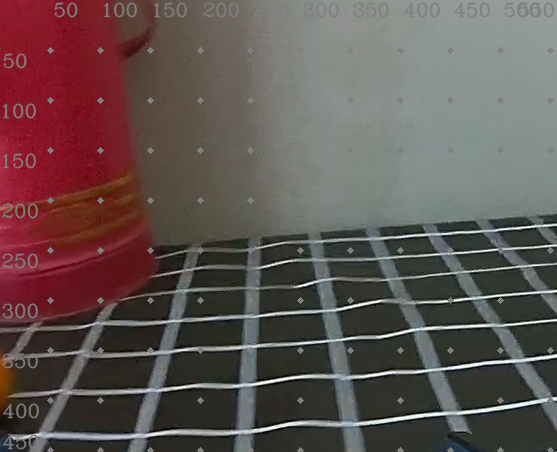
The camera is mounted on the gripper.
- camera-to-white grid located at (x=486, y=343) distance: 32.5 cm
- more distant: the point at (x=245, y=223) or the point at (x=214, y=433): the point at (x=245, y=223)
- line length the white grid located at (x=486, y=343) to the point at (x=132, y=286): 23.5 cm
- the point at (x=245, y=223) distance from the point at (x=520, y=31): 28.5 cm
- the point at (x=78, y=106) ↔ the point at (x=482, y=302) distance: 27.5 cm
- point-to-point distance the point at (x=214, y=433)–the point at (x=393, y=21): 36.0 cm
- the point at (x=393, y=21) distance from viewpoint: 49.0 cm
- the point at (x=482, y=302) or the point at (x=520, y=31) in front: the point at (x=482, y=302)
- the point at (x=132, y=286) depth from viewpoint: 42.5 cm
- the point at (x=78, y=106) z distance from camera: 37.9 cm
